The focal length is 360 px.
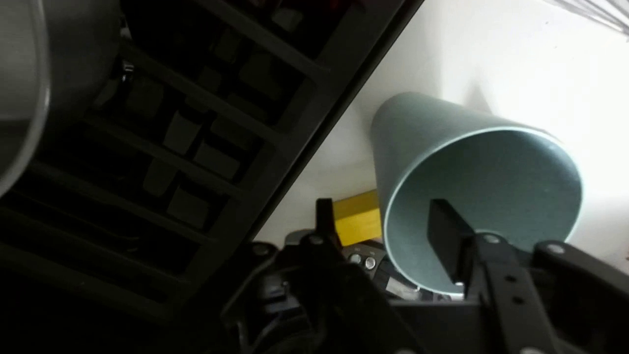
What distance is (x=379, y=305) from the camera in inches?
3.38

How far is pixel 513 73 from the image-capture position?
10.03 inches

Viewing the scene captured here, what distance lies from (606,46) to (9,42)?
14.50 inches

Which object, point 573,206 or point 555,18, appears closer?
point 573,206

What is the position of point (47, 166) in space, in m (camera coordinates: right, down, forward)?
(-0.181, -0.009, 0.243)

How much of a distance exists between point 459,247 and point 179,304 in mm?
256

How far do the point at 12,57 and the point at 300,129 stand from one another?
0.543 ft

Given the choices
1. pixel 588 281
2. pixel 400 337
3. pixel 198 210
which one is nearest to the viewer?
pixel 400 337

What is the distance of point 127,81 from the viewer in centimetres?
24.3

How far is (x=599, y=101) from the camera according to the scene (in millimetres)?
265

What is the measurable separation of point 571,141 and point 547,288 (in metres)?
0.216

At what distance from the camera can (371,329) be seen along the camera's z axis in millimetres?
76

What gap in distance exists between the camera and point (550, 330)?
7.6 cm

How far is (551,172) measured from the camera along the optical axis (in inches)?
6.53

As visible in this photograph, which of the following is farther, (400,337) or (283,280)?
(283,280)

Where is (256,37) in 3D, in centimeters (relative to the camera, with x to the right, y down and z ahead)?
(-3.4, -8.1, 20.5)

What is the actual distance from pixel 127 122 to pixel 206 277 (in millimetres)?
133

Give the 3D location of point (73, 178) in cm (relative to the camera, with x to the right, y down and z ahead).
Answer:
(-16.5, 0.0, 24.5)

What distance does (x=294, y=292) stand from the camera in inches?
4.69

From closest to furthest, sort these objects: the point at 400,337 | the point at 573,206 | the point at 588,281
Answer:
1. the point at 400,337
2. the point at 588,281
3. the point at 573,206

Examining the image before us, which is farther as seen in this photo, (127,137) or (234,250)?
(234,250)

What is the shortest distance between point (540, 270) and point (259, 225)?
0.224 metres

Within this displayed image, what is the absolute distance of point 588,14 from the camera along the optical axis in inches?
9.27
